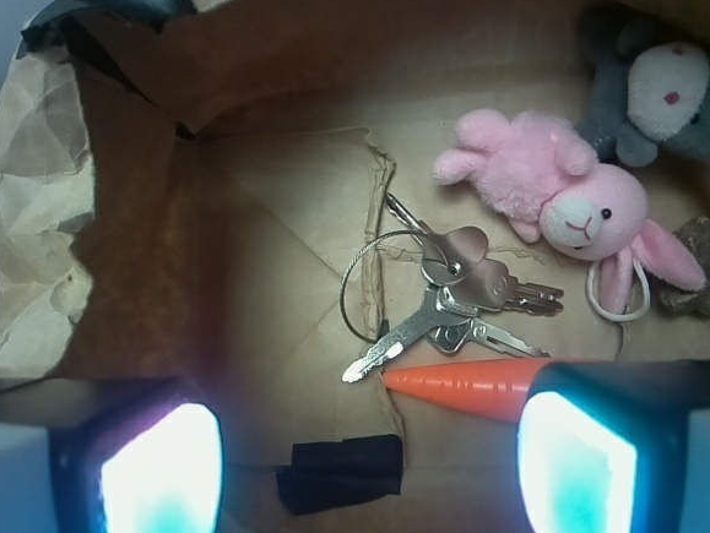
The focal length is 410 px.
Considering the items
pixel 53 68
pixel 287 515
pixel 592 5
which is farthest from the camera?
pixel 287 515

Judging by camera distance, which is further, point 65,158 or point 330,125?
point 330,125

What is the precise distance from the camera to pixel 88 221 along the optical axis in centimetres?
8.6

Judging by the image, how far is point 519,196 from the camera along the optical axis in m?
0.151

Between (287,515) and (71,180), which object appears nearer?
(71,180)

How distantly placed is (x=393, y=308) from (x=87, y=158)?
12.7cm

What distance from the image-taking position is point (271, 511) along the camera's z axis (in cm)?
17.8

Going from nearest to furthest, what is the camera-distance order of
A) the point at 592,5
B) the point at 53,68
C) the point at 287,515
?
the point at 53,68 → the point at 592,5 → the point at 287,515

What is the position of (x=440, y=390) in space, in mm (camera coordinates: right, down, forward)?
(35, 50, 164)

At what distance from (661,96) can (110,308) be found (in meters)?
0.206

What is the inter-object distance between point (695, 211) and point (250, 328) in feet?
0.640

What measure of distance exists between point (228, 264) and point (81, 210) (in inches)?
4.19

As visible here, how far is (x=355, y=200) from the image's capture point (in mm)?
185

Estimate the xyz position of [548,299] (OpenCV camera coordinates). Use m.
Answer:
(0.082, 0.014, 0.170)

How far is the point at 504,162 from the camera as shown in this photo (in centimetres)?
15.0

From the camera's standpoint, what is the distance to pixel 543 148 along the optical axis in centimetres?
14.3

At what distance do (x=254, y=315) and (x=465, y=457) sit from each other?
0.111 meters

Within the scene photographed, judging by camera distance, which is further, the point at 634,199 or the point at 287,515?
the point at 287,515

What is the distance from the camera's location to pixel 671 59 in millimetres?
121

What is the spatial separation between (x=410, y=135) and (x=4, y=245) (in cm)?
15.5

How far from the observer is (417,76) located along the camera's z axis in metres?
0.180

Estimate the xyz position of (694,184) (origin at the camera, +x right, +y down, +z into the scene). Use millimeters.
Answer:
(133, -32, 149)

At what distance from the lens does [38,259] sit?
3.28 inches
